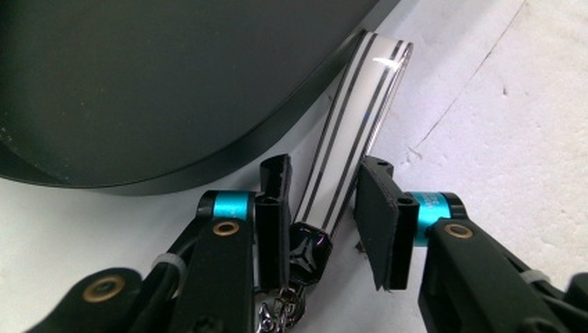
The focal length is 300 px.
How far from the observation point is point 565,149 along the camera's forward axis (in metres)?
0.114

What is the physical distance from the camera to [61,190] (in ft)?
0.356

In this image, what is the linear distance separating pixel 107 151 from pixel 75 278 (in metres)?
0.045

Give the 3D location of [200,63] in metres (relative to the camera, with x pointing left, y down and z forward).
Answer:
(0.036, -0.040, 0.117)

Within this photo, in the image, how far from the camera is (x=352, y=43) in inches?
4.11

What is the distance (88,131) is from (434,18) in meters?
0.145

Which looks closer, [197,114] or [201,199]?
[201,199]

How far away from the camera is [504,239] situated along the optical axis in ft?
0.351

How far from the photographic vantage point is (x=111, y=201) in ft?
0.354

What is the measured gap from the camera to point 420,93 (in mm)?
118

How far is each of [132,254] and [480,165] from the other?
131 millimetres

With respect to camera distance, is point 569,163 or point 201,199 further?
point 569,163

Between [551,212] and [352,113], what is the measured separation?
8.3 cm

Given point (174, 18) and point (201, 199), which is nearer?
point (201, 199)

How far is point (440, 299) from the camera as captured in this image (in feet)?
0.221

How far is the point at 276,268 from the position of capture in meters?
0.072

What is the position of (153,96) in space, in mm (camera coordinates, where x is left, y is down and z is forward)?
(53, -26, 114)

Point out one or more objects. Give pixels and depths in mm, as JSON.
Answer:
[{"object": "tray wall", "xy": [229, 149], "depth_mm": 88}]
